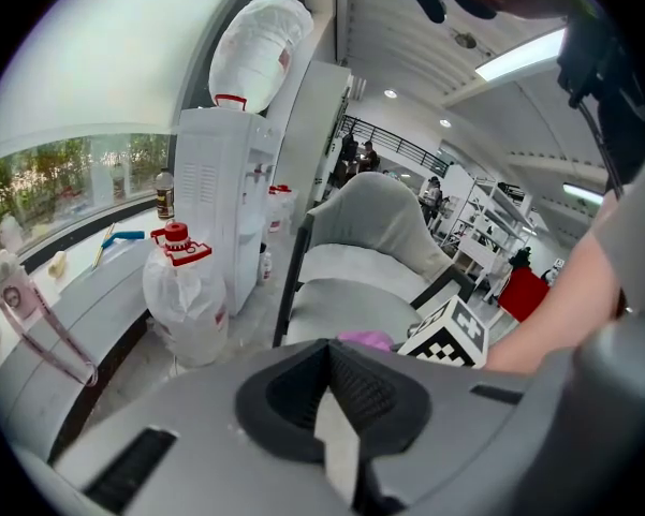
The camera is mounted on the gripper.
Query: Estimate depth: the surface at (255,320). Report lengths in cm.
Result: 77.2 centimeters
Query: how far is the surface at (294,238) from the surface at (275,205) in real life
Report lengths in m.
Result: 0.520 meters
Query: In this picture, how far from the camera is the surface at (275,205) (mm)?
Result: 1270 millimeters
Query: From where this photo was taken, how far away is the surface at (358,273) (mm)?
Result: 1527 millimeters
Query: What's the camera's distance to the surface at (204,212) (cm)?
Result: 48.1 centimeters
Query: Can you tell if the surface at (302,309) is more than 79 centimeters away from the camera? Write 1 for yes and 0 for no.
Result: 0
